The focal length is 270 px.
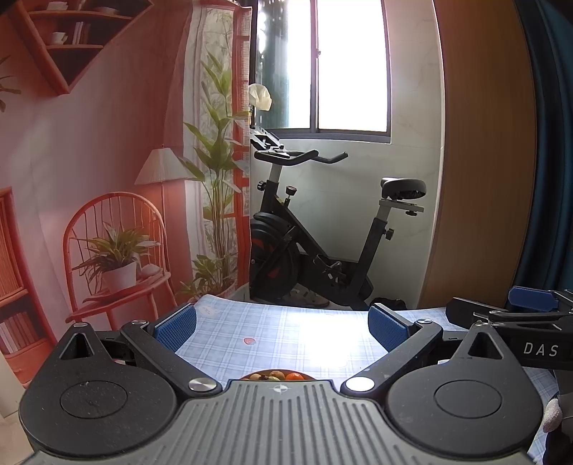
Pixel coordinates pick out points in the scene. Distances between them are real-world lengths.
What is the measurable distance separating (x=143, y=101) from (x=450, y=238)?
1.075 m

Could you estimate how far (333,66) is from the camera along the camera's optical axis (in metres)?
1.394

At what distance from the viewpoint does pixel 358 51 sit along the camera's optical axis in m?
1.284

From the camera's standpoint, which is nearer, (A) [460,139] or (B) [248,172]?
(A) [460,139]

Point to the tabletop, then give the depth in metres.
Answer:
(272,343), 0.565 metres

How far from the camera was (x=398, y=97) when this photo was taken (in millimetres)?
1135

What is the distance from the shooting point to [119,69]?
600mm

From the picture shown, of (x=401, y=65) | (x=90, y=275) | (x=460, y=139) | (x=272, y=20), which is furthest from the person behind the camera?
(x=272, y=20)

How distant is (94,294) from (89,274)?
0.242ft

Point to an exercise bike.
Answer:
(322, 247)

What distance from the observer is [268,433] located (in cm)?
4.5

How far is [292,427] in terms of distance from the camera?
0.046 meters

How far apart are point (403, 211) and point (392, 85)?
680mm

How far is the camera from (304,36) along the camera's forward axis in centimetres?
141.4

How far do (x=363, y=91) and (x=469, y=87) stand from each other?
37.41 inches

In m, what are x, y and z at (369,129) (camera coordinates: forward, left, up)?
(1.426, -0.531, 0.672)

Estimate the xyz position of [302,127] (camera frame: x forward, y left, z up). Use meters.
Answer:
(1.614, -0.145, 0.743)

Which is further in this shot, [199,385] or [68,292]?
[68,292]

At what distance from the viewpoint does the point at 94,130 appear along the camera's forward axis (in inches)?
23.80
